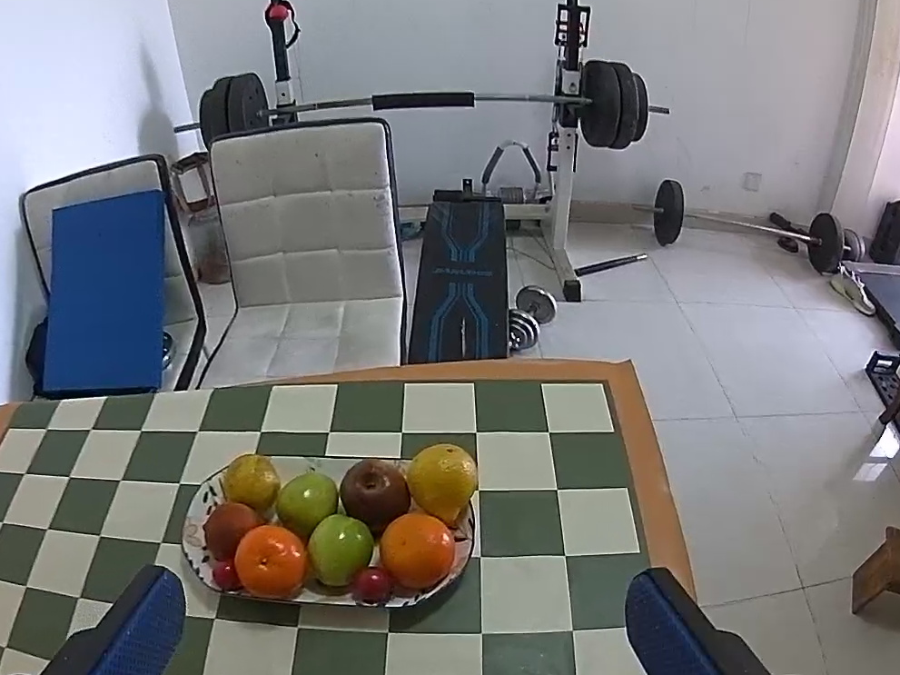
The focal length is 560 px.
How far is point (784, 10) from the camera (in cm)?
148.8
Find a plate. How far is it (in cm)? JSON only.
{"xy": [288, 468], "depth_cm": 56.8}
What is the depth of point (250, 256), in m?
1.241
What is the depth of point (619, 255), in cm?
219.9
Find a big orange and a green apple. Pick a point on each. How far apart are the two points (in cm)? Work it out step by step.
Big orange: pixel (414, 541), depth ≈ 46.0 cm
Green apple: pixel (343, 545), depth ≈ 46.7 cm
Gap in the image plane ≈ 6.0 cm
Depth gap = 46.7 - 46.0 = 0.7 cm
Total distance = √(gap in the image plane² + depth gap²) = √(6.0² + 0.7²) = 6.0 cm
